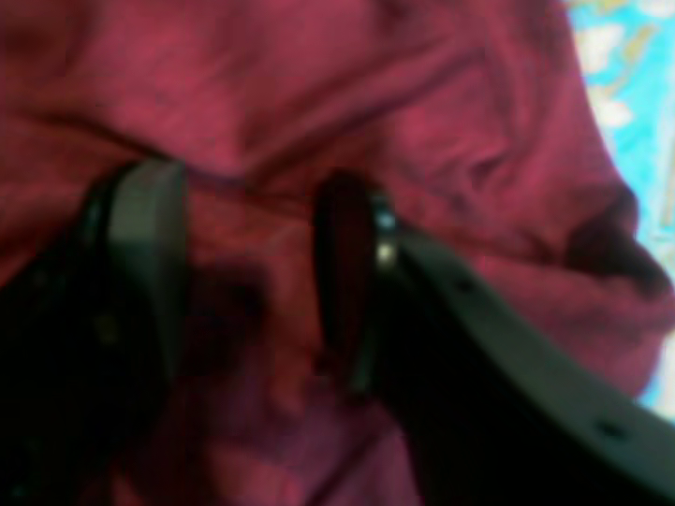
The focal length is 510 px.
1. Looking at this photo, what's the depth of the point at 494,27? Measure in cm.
About 12.8 centimeters
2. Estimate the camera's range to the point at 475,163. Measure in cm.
About 12.3 centimeters
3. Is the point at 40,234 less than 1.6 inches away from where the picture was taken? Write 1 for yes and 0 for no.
0
